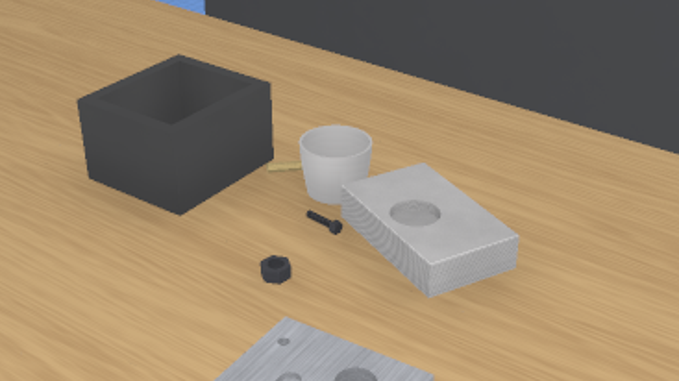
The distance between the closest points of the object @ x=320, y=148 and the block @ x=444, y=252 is 0.009 meters.
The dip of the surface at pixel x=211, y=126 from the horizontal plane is 89 deg.
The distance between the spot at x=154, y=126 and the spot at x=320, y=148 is 0.114 meters.
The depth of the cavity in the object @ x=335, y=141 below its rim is 0.031 meters.
